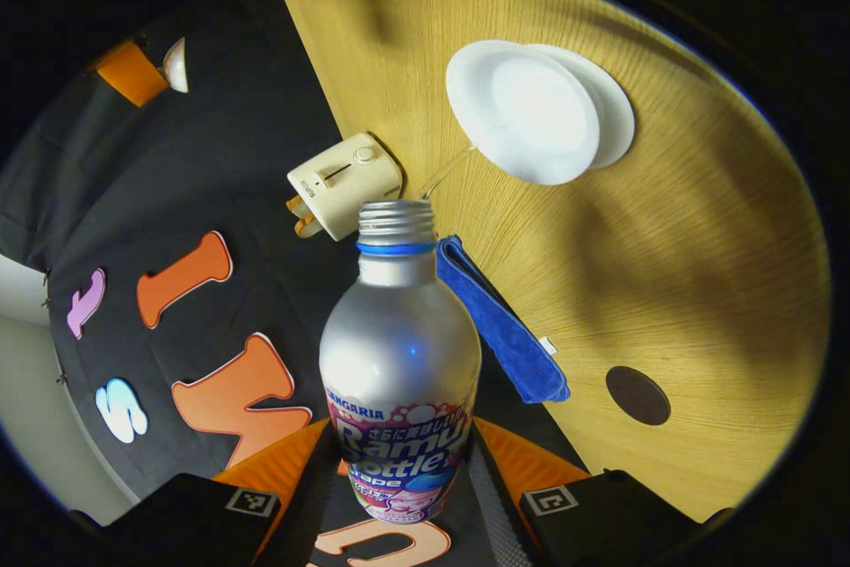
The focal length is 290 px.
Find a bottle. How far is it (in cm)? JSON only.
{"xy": [397, 341], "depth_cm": 8.6}
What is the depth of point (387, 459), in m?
0.096
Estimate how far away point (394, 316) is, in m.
0.089
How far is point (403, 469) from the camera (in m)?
0.098
